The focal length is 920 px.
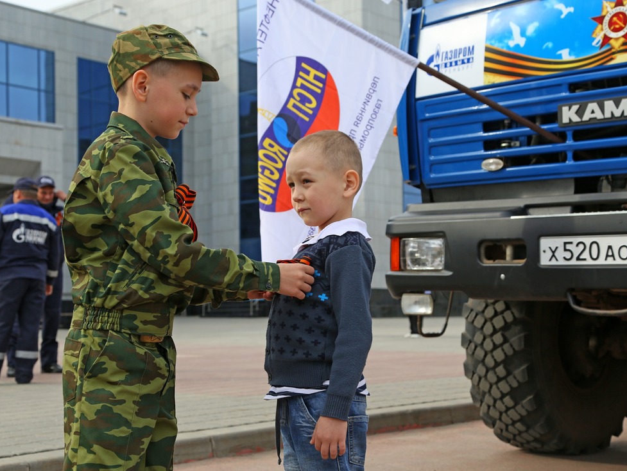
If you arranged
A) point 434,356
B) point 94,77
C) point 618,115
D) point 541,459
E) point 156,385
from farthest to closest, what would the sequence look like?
point 94,77, point 434,356, point 541,459, point 618,115, point 156,385

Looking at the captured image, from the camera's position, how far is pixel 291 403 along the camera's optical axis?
2.66 meters

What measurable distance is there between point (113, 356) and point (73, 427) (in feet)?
0.76

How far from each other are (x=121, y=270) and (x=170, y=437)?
535 millimetres

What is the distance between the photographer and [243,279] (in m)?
2.50

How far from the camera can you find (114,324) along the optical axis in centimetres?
250

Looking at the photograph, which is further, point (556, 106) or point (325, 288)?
point (556, 106)

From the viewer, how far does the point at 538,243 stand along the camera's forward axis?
436 centimetres

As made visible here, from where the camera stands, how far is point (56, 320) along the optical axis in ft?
32.3

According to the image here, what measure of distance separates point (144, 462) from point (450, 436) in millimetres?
4169

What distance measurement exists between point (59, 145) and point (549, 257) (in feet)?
99.5

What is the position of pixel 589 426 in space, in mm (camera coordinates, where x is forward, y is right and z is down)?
(5469, 1634, 1133)

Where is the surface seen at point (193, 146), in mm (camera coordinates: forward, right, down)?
(40025, -5219, -3851)

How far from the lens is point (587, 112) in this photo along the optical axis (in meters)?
4.65

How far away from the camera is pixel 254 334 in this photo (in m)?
19.6

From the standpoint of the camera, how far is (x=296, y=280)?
258 cm

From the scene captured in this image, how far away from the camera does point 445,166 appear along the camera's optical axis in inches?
207

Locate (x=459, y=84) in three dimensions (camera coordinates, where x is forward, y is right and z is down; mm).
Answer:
(4791, 760, -783)

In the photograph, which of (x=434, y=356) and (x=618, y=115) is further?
(x=434, y=356)

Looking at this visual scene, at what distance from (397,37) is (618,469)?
3002 centimetres

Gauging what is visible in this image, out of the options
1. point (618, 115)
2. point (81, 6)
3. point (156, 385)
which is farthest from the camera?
point (81, 6)

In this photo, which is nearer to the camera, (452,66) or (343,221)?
(343,221)

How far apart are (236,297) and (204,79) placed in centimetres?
66
